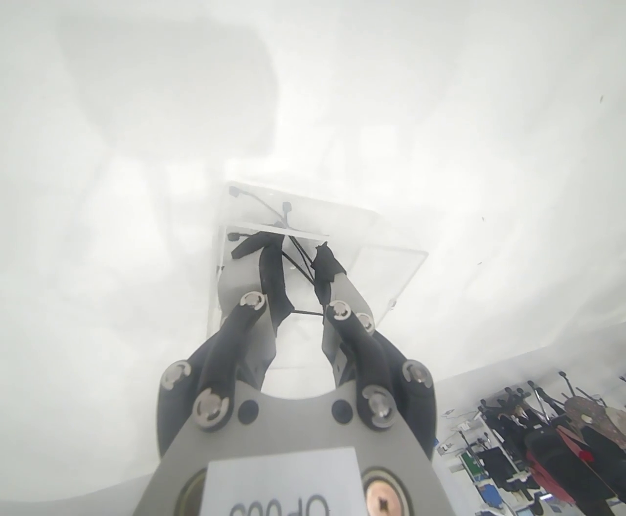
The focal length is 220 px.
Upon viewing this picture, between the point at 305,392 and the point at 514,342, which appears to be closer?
the point at 305,392

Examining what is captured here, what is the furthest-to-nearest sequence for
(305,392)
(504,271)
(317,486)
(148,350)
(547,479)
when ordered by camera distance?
(547,479) > (305,392) > (504,271) > (148,350) > (317,486)

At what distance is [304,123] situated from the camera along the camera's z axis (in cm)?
10.0

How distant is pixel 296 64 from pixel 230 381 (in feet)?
0.39

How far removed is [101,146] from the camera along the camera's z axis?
0.297ft

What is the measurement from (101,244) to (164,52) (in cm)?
9.2

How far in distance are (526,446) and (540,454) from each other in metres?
0.20

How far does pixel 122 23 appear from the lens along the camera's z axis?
73 mm

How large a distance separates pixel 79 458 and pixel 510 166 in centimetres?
46.7

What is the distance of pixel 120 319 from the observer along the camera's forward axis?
14.1 centimetres

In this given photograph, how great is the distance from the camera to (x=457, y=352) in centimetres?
27.4

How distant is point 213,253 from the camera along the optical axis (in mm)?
127

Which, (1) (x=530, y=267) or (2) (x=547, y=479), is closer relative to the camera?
(1) (x=530, y=267)

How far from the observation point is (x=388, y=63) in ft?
0.31

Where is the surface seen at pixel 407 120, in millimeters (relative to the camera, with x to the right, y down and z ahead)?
(53, -67, 108)

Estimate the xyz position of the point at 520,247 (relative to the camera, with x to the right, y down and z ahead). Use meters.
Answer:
(0.183, -0.007, 0.182)

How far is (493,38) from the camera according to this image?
9.6cm
